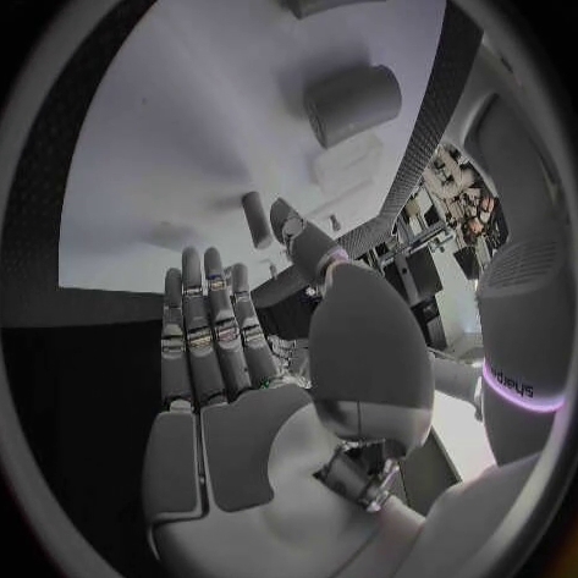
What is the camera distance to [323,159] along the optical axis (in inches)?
5.34

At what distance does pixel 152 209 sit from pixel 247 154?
2.99 inches

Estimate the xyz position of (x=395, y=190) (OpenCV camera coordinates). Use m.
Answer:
(0.209, -0.155, 0.263)

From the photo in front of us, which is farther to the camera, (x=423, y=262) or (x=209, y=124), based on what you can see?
(x=423, y=262)

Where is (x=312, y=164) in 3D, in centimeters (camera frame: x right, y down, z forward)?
(2.2, -9.4, 13.9)

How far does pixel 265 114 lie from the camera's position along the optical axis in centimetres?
8.1

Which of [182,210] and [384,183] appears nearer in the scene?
[182,210]

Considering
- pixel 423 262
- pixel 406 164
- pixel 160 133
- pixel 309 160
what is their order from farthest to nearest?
pixel 423 262
pixel 406 164
pixel 309 160
pixel 160 133

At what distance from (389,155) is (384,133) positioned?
0.044 m

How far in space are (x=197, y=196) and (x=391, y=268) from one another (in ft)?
4.797

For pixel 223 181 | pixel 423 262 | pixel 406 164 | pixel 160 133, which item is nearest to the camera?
pixel 160 133

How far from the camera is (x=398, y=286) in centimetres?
117.6

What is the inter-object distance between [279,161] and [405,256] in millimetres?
1389

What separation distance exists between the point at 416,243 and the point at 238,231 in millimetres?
1424

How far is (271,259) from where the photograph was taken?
11.92 inches

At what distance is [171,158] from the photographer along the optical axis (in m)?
0.070

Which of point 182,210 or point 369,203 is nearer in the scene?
point 182,210

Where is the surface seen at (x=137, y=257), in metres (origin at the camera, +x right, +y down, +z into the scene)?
(-0.153, -0.026, 0.123)

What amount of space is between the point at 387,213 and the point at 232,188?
40.0 centimetres

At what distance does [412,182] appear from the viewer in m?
0.258

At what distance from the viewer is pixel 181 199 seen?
98 millimetres

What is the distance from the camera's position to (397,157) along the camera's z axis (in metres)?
0.162

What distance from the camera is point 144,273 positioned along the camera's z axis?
15.0 centimetres
